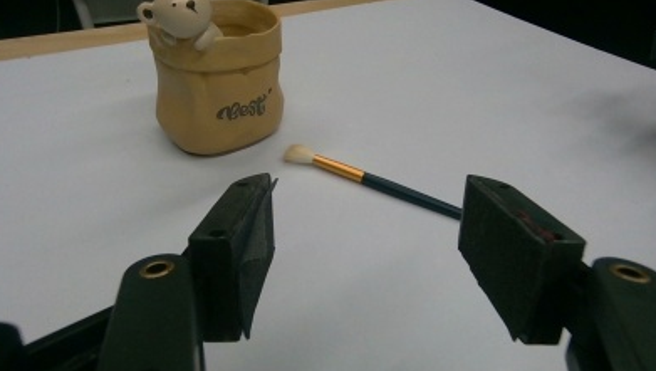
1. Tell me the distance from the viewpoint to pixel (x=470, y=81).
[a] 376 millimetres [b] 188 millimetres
[a]
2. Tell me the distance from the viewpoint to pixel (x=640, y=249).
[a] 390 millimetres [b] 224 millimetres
[b]
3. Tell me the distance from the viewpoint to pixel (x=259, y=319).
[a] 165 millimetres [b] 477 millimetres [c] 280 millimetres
[a]
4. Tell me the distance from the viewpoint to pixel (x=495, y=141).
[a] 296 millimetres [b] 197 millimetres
[a]
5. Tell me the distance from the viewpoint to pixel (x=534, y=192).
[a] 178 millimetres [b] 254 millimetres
[b]
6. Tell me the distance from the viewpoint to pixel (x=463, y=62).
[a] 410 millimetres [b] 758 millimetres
[a]
